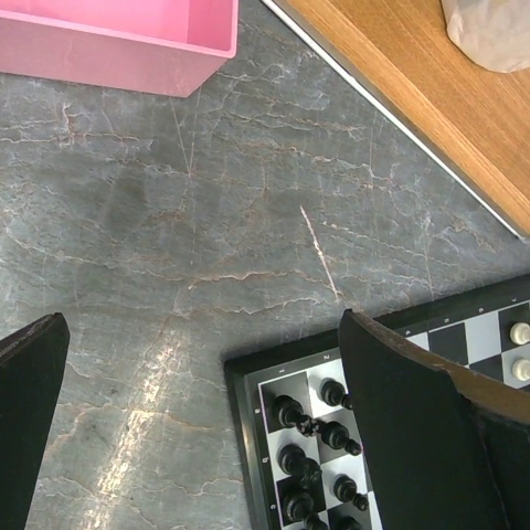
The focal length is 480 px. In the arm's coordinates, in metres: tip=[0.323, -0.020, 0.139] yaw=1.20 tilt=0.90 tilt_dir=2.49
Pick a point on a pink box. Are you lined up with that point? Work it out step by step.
Pink box: at (134, 44)
Spot straight below the gripper: (130, 292)
Error right in the picture ≈ -0.010 m
Error up in the picture ≈ 0.110 m
Picture right, in the arm's axes = (cos(yaw), sin(yaw)) = (cos(1.20), sin(1.20)) = (0.362, 0.932)
Picture up, in the arm's axes = (-sin(yaw), cos(yaw)) = (-0.932, 0.362)
Move = error right × picture right + error up × picture up = -0.010 × (0.362, 0.932) + 0.110 × (-0.932, 0.362) = (-0.106, 0.030) m
Goal = tip + move = (0.323, -0.020) + (-0.106, 0.030) = (0.217, 0.010) m
Length of the move = √((-0.106)² + 0.030²) = 0.110 m
Lined up (within 0.02 m)? 0.110 ≥ 0.02, so no
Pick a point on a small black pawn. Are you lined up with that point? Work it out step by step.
Small black pawn: at (346, 486)
Spot straight below the gripper: (130, 292)
Error right in the picture ≈ 0.134 m
Error up in the picture ≈ -0.127 m
Picture right, in the arm's axes = (cos(yaw), sin(yaw)) = (cos(1.20), sin(1.20)) = (0.362, 0.932)
Picture up, in the arm's axes = (-sin(yaw), cos(yaw)) = (-0.932, 0.362)
Move = error right × picture right + error up × picture up = 0.134 × (0.362, 0.932) + (-0.127) × (-0.932, 0.362) = (0.167, 0.079) m
Goal = tip + move = (0.323, -0.020) + (0.167, 0.079) = (0.490, 0.059) m
Length of the move = √(0.167² + 0.079²) = 0.185 m
Lined up (within 0.02 m)? 0.185 ≥ 0.02, so no
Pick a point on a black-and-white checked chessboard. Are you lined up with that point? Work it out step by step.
Black-and-white checked chessboard: at (459, 326)
Spot straight below the gripper: (130, 292)
Error right in the picture ≈ 0.227 m
Error up in the picture ≈ -0.029 m
Picture right, in the arm's axes = (cos(yaw), sin(yaw)) = (cos(1.20), sin(1.20)) = (0.362, 0.932)
Picture up, in the arm's axes = (-sin(yaw), cos(yaw)) = (-0.932, 0.362)
Move = error right × picture right + error up × picture up = 0.227 × (0.362, 0.932) + (-0.029) × (-0.932, 0.362) = (0.109, 0.201) m
Goal = tip + move = (0.323, -0.020) + (0.109, 0.201) = (0.432, 0.181) m
Length of the move = √(0.109² + 0.201²) = 0.229 m
Lined up (within 0.02 m)? 0.229 ≥ 0.02, so no
